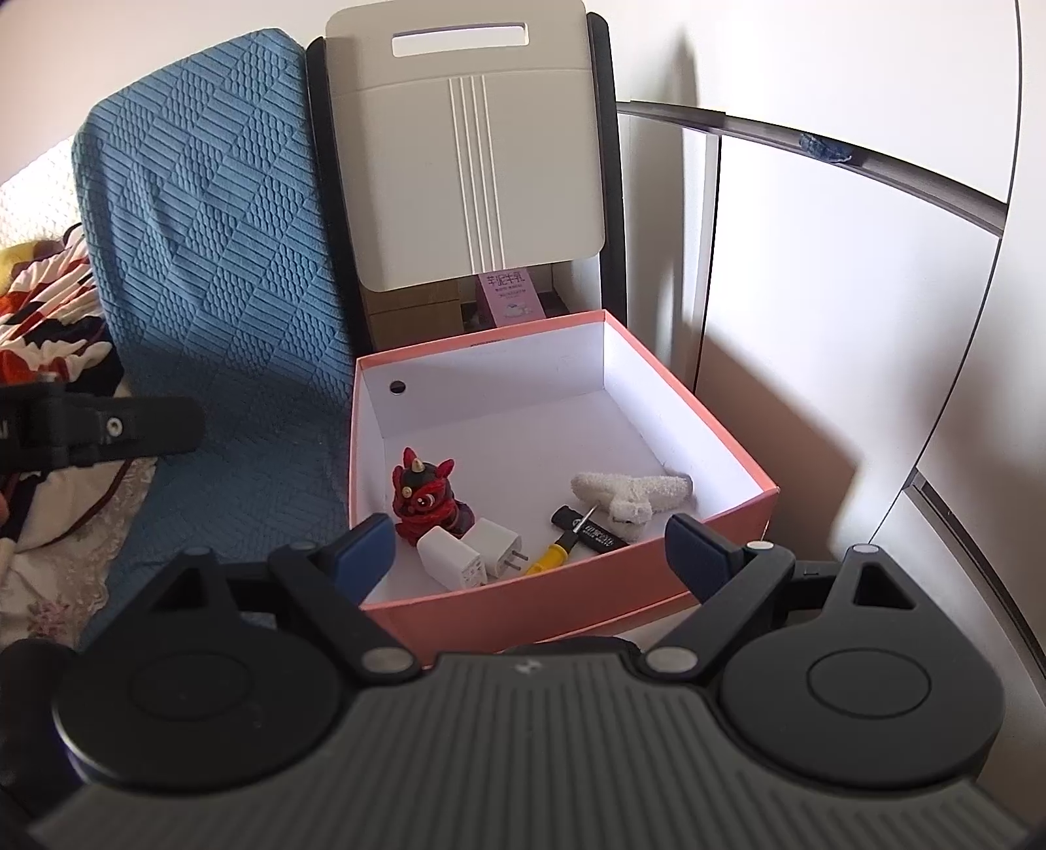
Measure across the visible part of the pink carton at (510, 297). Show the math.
Real span ≈ 19.0 cm
Edge pixels: (476, 303), (536, 293)
Apparent span = √((536 - 476)² + (303 - 293)²) = 61 px
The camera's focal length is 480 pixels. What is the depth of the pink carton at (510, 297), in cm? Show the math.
Depth = focal length · real span / apparent span = 480 · 19.0 / 61 = 149.5 cm
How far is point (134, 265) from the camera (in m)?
0.436
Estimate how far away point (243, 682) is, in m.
0.045
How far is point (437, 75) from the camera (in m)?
0.429
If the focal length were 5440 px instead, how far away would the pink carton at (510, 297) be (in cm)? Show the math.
Depth = focal length · real span / apparent span = 5440 · 19.0 / 61 = 1694.4 cm
